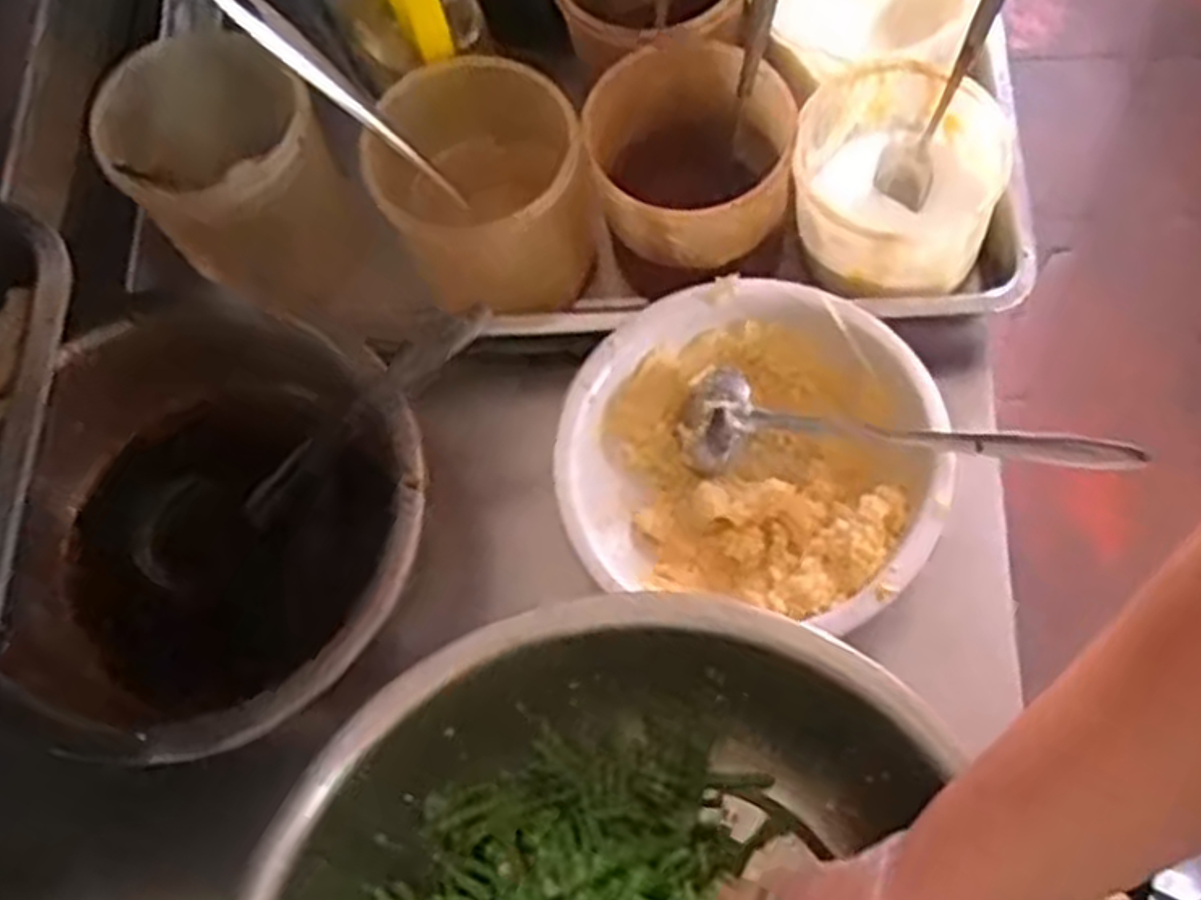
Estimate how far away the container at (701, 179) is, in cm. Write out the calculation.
Edge pixels: (677, 32), (677, 288)
Real span across the view ≈ 16.5 cm
Span in the image = 288 - 32 = 256 px
Focal length ≈ 1090 px
Depth = focal length × real span / span in the image = 1090 × 16.5 / 256 = 70.3 cm
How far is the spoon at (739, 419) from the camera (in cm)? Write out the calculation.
Edge pixels: (685, 451), (1140, 448)
Real span across the view ≈ 26.8 cm
Span in the image = √((1140 - 685)² + (451 - 448)²) = 455 px
Depth = focal length × real span / span in the image = 1090 × 26.8 / 455 = 64.2 cm
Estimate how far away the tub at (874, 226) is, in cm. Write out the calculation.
Edge pixels: (903, 61), (903, 295)
Real span across the view ≈ 15.2 cm
Span in the image = 295 - 61 = 234 px
Depth = focal length × real span / span in the image = 1090 × 15.2 / 234 = 70.8 cm
